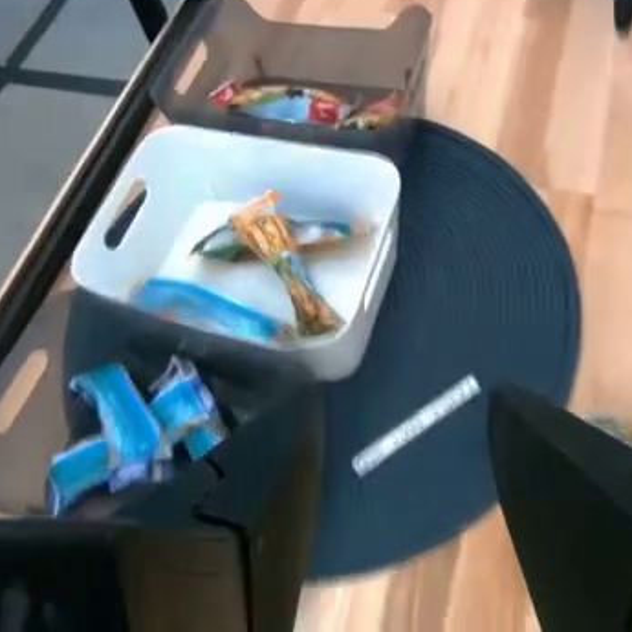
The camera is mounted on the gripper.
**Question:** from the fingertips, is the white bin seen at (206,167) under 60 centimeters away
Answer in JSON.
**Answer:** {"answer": true}

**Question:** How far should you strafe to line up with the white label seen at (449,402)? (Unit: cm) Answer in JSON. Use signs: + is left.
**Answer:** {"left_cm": -5.2}

